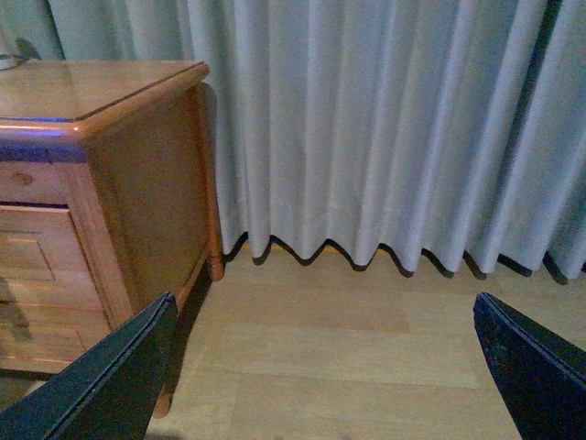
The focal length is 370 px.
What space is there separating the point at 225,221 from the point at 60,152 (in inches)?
22.02

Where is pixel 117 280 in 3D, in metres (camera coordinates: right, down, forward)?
(-0.218, 0.070, 0.449)

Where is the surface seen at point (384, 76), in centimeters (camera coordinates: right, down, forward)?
(17.7, -28.8, 70.7)

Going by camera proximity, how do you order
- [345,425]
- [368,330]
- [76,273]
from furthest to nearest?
[368,330]
[345,425]
[76,273]

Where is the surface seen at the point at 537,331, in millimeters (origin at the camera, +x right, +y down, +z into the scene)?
(55, 24, 81)

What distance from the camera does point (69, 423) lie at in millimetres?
60

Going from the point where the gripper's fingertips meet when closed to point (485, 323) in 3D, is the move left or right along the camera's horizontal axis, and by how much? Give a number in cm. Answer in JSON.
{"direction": "right", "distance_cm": 4.3}

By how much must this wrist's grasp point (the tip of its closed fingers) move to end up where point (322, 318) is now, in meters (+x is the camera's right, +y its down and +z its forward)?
(0.058, 0.187, 0.713)

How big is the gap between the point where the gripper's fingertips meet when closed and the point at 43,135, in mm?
373

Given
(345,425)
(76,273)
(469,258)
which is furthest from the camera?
(469,258)

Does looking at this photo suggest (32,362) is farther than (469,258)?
No

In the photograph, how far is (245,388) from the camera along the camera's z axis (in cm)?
67.0

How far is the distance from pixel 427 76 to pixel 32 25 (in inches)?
30.59

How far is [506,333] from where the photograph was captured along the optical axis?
0.09 metres

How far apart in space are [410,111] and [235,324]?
1.935 ft

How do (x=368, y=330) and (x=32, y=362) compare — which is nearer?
(x=32, y=362)

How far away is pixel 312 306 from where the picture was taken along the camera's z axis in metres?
0.85

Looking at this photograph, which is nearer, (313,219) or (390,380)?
(390,380)

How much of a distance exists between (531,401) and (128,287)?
1.532ft

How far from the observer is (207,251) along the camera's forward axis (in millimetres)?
849

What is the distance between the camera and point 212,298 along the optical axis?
86.6 cm

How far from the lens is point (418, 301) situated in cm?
85.7

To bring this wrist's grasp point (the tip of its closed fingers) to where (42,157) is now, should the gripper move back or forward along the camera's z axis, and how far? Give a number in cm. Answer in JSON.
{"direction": "forward", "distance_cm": 27.6}

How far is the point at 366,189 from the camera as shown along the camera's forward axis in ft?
2.76

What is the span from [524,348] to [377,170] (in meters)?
0.77

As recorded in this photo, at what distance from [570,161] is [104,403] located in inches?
35.43

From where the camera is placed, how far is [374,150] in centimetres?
79.0
